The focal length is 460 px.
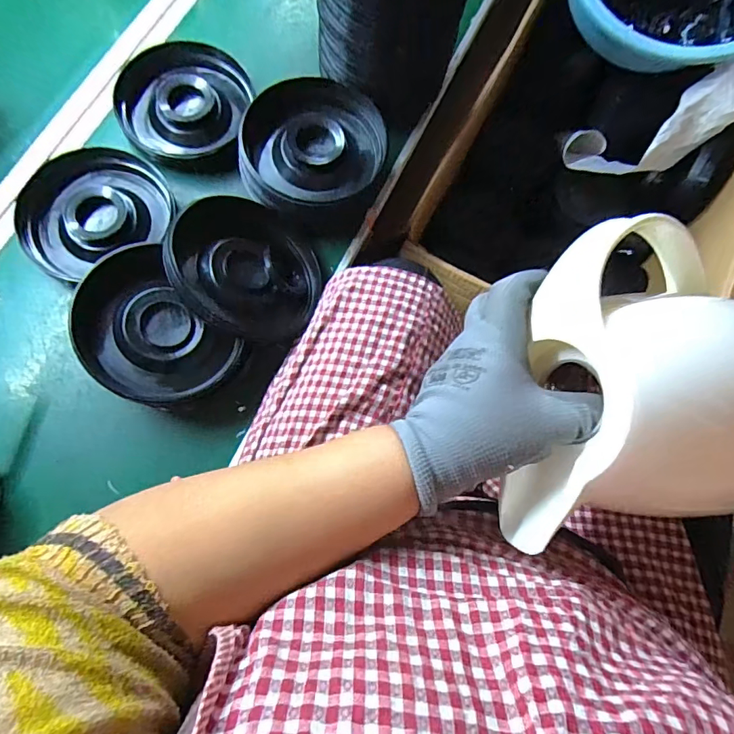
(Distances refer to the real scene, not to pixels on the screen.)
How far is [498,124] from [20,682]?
99.0 cm

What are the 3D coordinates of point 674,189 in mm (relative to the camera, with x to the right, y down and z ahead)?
(516, -298, 775)

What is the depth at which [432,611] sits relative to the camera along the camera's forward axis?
0.749 ft

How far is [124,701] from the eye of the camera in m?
0.179

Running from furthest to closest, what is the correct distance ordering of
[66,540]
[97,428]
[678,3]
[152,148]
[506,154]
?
[506,154]
[678,3]
[152,148]
[97,428]
[66,540]

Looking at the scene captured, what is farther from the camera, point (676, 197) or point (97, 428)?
point (676, 197)

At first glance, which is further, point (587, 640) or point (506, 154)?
point (506, 154)

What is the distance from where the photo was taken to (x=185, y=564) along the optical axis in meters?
0.215

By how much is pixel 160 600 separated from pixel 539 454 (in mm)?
202

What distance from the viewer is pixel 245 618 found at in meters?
0.223

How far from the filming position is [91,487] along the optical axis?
0.446 meters

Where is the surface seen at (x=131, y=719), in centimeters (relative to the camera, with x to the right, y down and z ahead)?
(-8.9, 13.3, 17.4)

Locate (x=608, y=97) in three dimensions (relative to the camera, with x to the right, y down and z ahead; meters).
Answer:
(0.433, -0.483, 0.826)

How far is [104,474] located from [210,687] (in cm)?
33.9

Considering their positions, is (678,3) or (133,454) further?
(678,3)

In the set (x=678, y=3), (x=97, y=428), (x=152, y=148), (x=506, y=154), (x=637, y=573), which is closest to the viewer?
(x=637, y=573)

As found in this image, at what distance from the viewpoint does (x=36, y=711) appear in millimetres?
159

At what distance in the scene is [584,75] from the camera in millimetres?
820

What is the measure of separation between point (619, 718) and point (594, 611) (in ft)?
0.221

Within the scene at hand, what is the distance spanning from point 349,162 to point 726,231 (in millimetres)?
579

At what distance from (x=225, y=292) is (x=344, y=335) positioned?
0.420 ft

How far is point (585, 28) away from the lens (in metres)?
0.724

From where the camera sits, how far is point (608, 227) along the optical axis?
0.899ft
